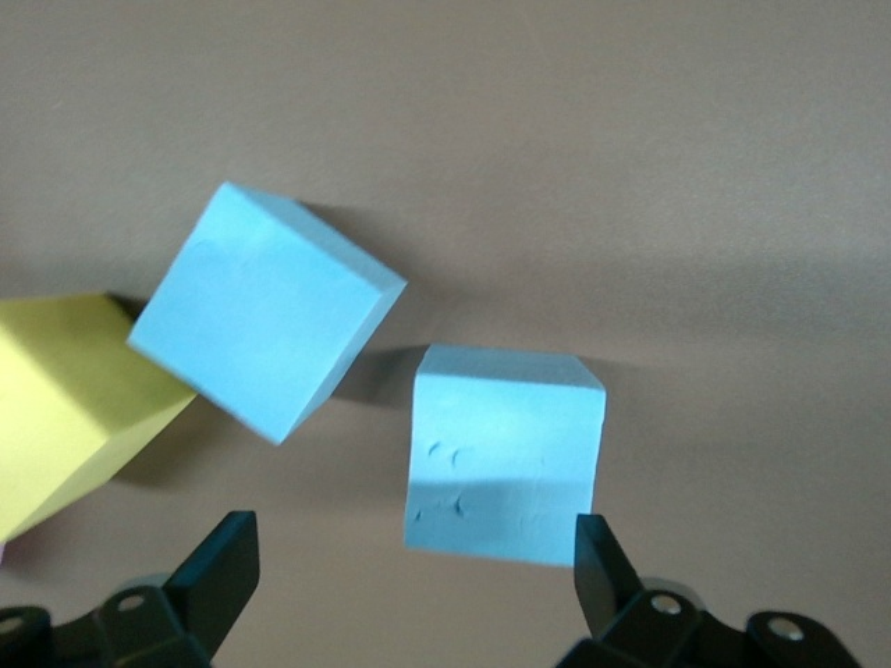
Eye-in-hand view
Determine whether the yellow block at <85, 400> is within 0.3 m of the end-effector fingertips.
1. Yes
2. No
1.
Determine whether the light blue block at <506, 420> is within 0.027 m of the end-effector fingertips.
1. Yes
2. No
2.
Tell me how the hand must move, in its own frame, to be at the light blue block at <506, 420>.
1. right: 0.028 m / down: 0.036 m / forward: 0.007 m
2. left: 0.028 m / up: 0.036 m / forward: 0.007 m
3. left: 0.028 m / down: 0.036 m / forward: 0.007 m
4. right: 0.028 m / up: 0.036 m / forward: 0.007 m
4.
